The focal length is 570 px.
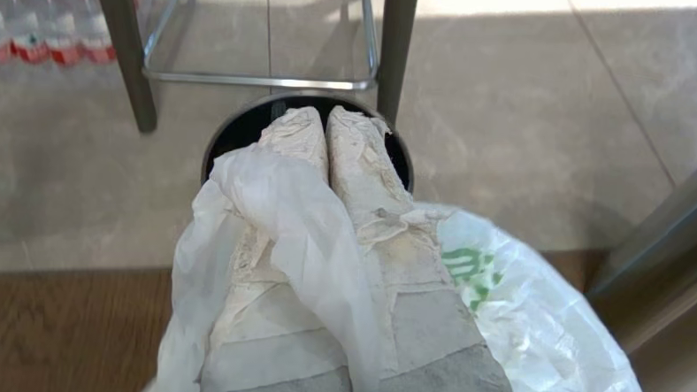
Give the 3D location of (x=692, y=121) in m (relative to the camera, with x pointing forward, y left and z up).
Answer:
(1.047, -0.579, 0.129)

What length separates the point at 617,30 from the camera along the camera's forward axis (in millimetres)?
1173

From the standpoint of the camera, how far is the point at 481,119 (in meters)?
1.010

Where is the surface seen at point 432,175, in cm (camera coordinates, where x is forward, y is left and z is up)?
(93.3, -13.0, 3.3)

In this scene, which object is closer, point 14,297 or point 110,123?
point 14,297

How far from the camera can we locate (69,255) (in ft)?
2.619

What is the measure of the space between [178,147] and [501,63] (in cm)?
61.5

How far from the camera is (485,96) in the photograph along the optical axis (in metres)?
1.046

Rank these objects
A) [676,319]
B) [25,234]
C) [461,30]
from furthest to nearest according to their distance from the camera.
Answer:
1. [461,30]
2. [25,234]
3. [676,319]

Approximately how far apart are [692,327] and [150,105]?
0.779 m

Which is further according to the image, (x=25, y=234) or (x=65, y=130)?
(x=65, y=130)

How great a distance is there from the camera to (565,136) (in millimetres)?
1002

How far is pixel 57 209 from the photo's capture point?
83.9 centimetres

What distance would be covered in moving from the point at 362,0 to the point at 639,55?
532 millimetres

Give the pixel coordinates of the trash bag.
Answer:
(527,344)

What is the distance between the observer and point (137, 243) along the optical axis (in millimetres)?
820

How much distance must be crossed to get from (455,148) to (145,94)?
51.1 cm

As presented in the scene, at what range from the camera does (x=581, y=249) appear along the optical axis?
881mm
